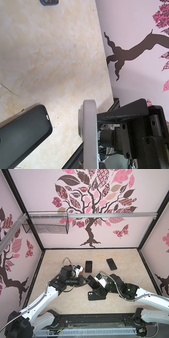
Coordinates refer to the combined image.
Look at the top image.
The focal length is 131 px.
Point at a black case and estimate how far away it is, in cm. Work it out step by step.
Location: (10, 143)
Edges: (2, 125), (24, 158)
Apparent size = √((24 - 2)² + (158 - 125)²) = 40 px
Physical size ≈ 7.4 cm
Distance from the camera = focal length × physical size / apparent size = 131 × 7.4 / 40 = 24.2 cm
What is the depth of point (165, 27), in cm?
58.0
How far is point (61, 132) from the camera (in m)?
0.361
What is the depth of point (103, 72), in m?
0.633
